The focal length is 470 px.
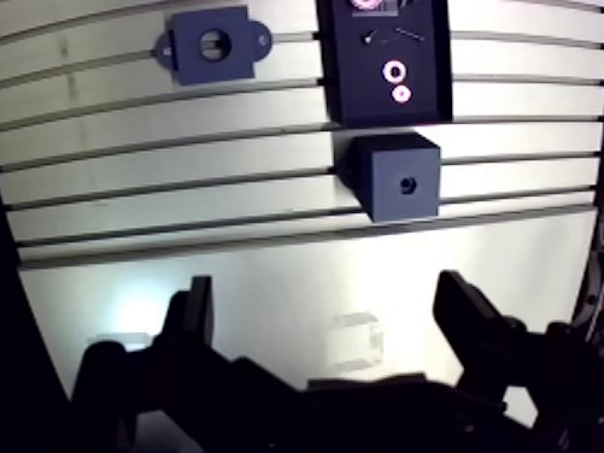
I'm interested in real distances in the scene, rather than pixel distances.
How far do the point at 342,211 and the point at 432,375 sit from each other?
0.304 meters

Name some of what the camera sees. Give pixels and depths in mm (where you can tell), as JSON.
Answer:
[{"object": "dark blue housing", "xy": [210, 45], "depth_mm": 445}, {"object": "black tray", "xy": [430, 74], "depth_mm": 480}, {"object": "pale ring", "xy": [394, 74]}, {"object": "slotted table", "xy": [159, 145], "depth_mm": 485}, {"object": "dark blue cube", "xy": [396, 176], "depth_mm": 455}]

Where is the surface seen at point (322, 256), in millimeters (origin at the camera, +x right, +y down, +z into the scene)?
(24, 35, 549)

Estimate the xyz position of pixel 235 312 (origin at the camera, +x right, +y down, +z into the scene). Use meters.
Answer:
(-0.081, 0.107, 0.562)

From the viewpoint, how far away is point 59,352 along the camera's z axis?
55.3 centimetres

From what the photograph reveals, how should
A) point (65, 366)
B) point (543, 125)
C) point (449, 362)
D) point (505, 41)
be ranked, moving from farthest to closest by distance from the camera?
point (449, 362)
point (65, 366)
point (543, 125)
point (505, 41)

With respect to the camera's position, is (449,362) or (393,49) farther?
(449,362)

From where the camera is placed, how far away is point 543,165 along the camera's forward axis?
1.806 ft

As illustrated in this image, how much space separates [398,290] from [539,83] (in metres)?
0.322

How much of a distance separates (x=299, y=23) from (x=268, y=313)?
0.344 metres

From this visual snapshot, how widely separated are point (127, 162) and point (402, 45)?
1.070 feet

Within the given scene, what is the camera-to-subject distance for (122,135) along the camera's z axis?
46.8 centimetres

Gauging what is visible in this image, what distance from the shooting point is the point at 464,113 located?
509mm

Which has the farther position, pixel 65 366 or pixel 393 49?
pixel 65 366

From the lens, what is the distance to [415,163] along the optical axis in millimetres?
451

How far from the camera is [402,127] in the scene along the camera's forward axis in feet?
1.575

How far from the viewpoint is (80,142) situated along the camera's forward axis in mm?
463

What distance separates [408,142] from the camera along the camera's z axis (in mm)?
465
